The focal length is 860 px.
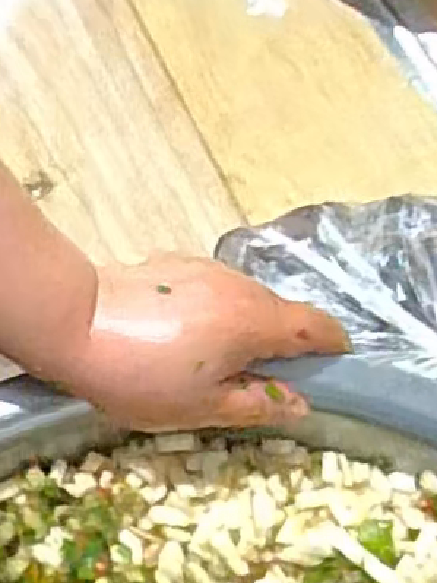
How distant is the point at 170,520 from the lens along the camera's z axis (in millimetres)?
398

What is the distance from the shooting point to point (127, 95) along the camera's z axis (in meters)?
0.574

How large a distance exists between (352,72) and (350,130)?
0.044 meters

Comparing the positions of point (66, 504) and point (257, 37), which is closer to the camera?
point (66, 504)

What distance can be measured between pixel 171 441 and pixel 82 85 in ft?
0.929

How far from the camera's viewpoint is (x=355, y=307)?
1.526ft

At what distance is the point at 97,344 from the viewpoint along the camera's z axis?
334 mm

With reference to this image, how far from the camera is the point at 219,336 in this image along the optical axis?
0.344m

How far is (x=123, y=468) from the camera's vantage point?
0.398m

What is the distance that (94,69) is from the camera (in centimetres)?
57.6

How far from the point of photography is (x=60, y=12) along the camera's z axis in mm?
589

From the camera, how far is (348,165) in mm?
585

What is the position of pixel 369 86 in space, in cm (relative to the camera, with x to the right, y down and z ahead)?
(10.2, -14.1, 60.1)

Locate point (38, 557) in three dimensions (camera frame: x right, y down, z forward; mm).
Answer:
(-82, 121, 392)

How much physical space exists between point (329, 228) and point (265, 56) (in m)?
0.170

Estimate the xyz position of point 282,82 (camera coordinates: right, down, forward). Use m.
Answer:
(0.043, -0.144, 0.595)

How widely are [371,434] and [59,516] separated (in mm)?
147

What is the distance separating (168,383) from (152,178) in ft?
0.832

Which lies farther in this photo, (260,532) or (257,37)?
(257,37)

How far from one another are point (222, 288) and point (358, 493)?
12.5 centimetres
